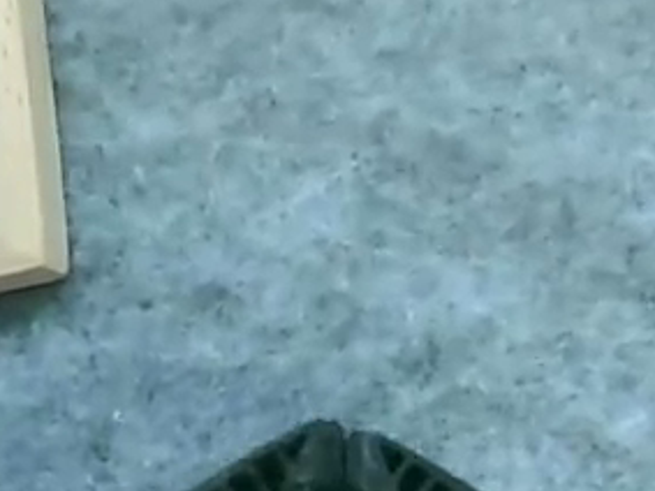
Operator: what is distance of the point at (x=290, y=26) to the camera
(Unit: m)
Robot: approximately 0.155 m
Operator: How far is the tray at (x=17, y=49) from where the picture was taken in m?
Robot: approximately 0.154 m
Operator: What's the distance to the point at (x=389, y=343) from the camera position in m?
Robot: approximately 0.143 m
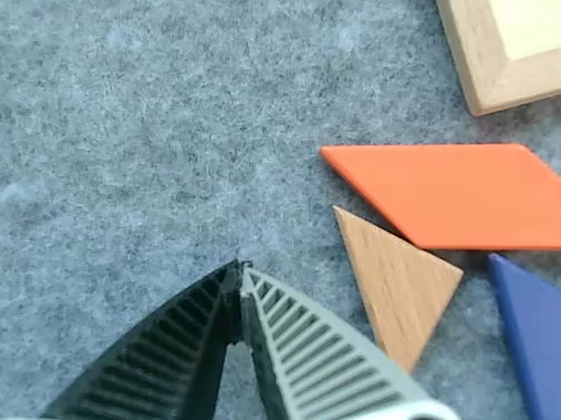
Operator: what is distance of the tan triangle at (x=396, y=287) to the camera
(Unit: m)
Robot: approximately 0.121 m
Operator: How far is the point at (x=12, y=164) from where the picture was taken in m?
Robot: approximately 0.142 m
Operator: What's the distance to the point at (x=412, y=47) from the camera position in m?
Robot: approximately 0.133 m
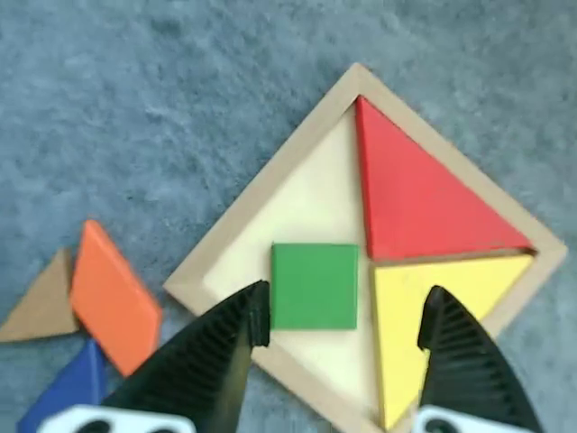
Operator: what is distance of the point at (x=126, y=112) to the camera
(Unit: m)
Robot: approximately 0.170 m
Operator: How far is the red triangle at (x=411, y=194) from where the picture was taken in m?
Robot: approximately 0.166 m
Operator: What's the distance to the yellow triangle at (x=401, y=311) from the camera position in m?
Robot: approximately 0.166 m
